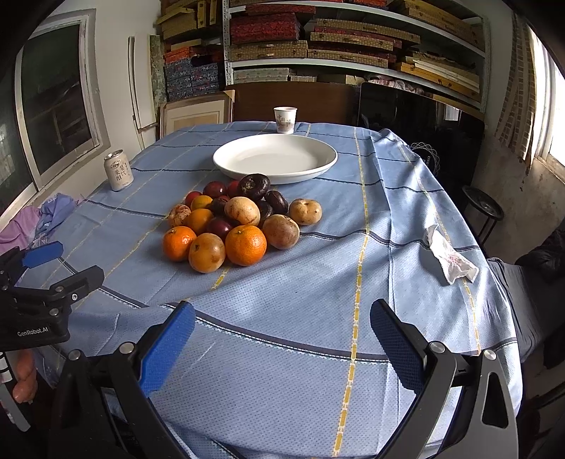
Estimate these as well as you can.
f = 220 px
Seen from the camera, the point at (379, 349) lies at a depth of 16.4 centimeters.
Seen from the camera, the point at (148, 138) lies at a depth of 135.8 centimeters.
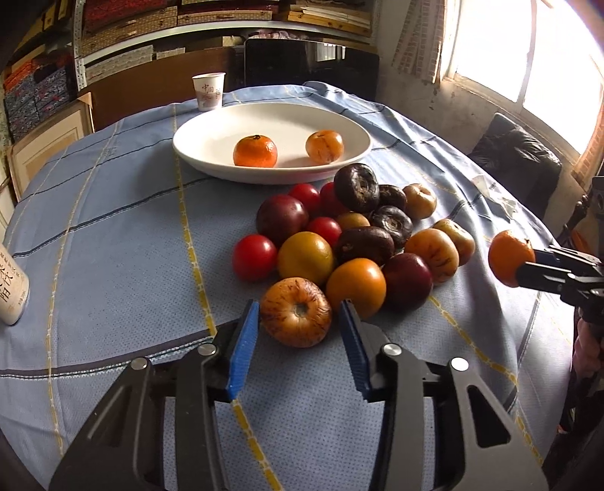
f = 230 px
Seen from the camera, the point at (136, 277) lies at a depth of 14.8 centimeters.
Seen from the camera, the point at (355, 406) lies at a depth of 10.5 centimeters.
